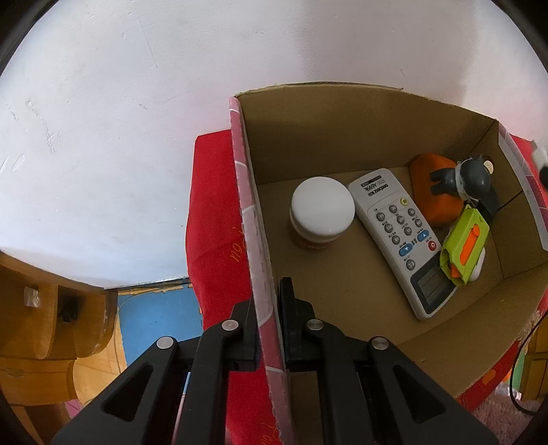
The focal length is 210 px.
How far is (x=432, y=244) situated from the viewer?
14.3 centimetres

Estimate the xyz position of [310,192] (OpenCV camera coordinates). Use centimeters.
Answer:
(2.3, -2.4, 12.8)

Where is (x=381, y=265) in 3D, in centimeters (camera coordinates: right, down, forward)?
(8.9, 2.9, 15.8)

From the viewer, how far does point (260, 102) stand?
11.1 cm

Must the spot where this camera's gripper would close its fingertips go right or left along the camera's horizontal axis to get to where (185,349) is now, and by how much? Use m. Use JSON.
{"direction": "left", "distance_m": 0.031}

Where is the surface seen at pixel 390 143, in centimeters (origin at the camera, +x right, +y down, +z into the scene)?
(10.3, -7.7, 15.3)

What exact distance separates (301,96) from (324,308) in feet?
0.49

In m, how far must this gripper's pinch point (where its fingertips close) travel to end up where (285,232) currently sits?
0.06

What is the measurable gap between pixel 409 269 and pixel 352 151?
10.8 centimetres

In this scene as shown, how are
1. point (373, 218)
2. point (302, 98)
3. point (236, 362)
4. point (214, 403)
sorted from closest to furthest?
point (214, 403) < point (236, 362) < point (302, 98) < point (373, 218)

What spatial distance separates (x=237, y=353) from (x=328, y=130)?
0.15 m

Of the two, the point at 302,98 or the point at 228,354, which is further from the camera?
the point at 302,98

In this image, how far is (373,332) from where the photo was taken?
14.1cm

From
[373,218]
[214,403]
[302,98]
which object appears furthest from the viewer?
[373,218]

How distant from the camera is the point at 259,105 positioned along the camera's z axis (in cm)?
11.3

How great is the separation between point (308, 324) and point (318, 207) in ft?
0.24

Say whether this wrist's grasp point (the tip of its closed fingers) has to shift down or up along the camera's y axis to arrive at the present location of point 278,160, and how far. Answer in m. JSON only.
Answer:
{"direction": "up", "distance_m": 0.090}

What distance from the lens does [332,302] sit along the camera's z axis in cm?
15.1

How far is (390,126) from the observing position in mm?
135

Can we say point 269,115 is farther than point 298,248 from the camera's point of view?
No

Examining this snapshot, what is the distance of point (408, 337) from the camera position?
13.5cm

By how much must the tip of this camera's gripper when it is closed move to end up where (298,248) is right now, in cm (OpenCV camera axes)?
(2.0, -2.0, 3.6)

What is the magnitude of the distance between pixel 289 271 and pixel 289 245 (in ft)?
0.07

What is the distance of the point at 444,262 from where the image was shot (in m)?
0.13

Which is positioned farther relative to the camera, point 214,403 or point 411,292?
point 411,292

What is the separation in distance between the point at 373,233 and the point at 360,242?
14 mm

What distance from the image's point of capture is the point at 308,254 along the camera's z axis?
0.538ft
